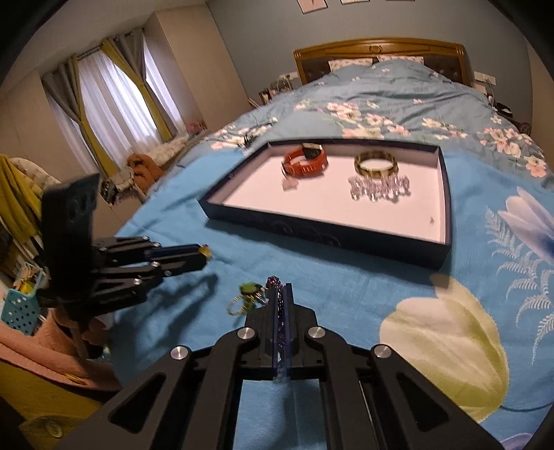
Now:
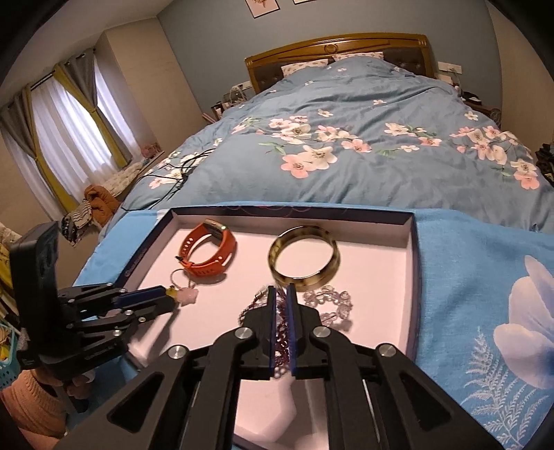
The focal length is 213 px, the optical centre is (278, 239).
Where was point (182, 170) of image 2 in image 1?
[243, 138]
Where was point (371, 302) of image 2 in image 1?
[419, 185]
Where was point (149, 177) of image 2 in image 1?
[208, 141]
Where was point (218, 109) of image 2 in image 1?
[265, 95]
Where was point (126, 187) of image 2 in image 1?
[170, 158]
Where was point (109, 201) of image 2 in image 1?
[153, 169]
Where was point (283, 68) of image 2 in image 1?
[330, 62]
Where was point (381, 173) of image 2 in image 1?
hidden
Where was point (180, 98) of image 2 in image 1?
[228, 81]
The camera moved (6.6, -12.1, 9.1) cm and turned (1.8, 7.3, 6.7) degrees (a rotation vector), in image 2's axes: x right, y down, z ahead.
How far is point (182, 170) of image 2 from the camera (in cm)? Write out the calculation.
In image 1: (243, 138)
Lens distortion: too large to triangulate
Depth by eye: about 72.8 cm
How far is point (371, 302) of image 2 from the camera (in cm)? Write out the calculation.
In image 1: (419, 185)
Lens distortion: too large to triangulate
Depth by eye: about 14.1 cm
